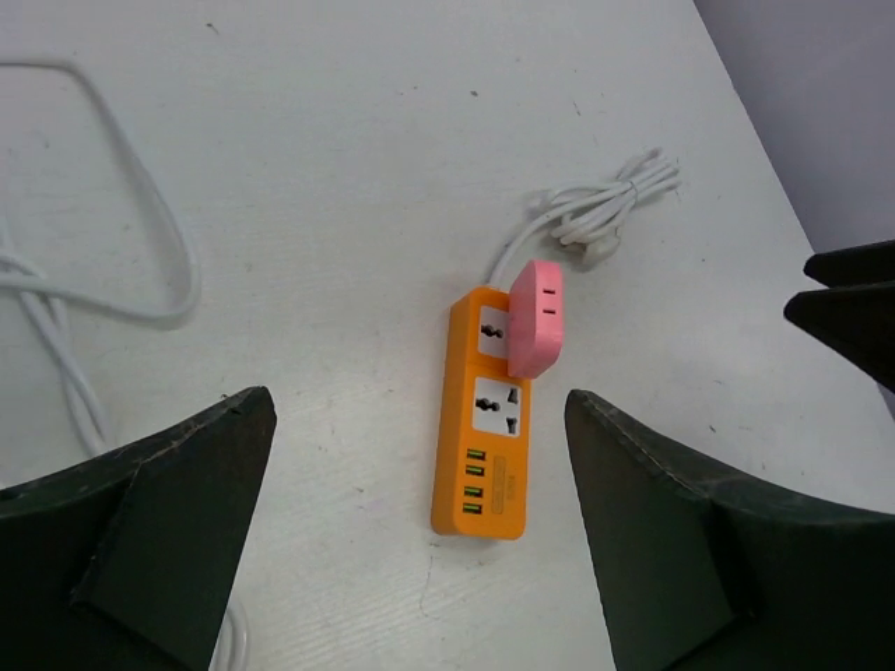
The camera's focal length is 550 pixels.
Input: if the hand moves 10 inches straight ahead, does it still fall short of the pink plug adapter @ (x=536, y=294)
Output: no
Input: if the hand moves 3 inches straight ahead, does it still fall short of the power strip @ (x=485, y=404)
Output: yes
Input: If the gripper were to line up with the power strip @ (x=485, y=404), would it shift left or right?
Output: Right, judging by the image.
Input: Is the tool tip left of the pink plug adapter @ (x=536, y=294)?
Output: yes
